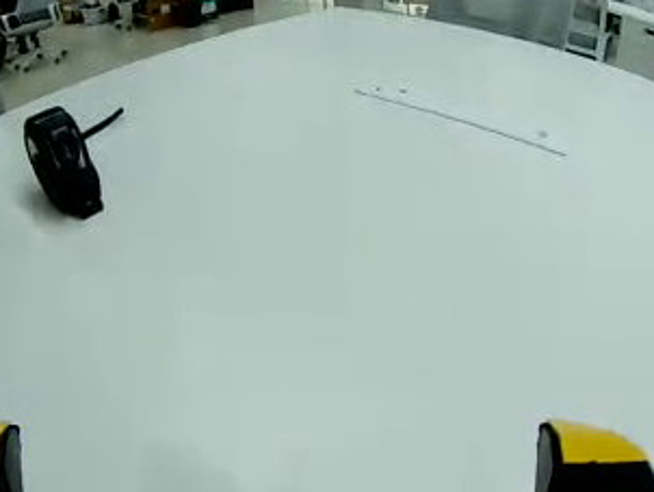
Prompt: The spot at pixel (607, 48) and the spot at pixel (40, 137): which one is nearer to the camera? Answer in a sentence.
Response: I'd say the spot at pixel (40, 137).

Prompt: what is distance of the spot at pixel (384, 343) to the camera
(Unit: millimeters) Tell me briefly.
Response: Estimated at 273 millimetres.

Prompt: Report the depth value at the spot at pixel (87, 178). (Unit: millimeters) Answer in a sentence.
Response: The spot at pixel (87, 178) sits about 365 millimetres away.

